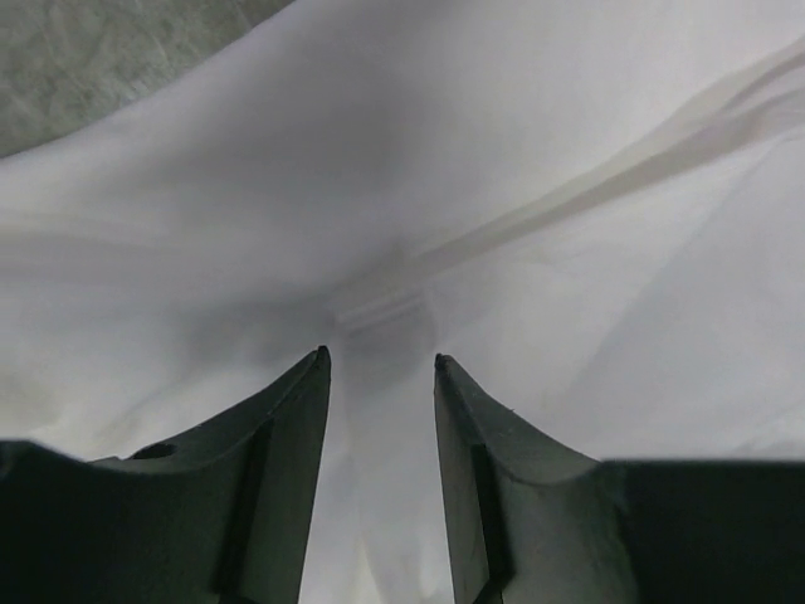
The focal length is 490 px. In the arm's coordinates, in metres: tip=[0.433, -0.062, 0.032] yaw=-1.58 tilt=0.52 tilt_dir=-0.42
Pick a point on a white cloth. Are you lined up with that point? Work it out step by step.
White cloth: pixel (544, 191)
Going straight down, the gripper lands at: (370, 334)
Error right in the image ≈ 0.058 m
Error up in the image ≈ 0.047 m
Image right, in the arm's axes = (cos(yaw), sin(yaw)) = (cos(-1.58), sin(-1.58)) = (-0.009, -1.000)
Image up, in the arm's axes = (-sin(yaw), cos(yaw)) = (1.000, -0.009)
Move = error right * image right + error up * image up = 0.058 * (-0.009, -1.000) + 0.047 * (1.000, -0.009) = (0.046, -0.058) m
Target = tip + move = (0.433, -0.062) + (0.046, -0.058) = (0.479, -0.120) m
Distance to move = sqrt(0.046^2 + (-0.058)^2) = 0.074 m
Lined up (within 0.02 m)? 0.074 >= 0.02, so no
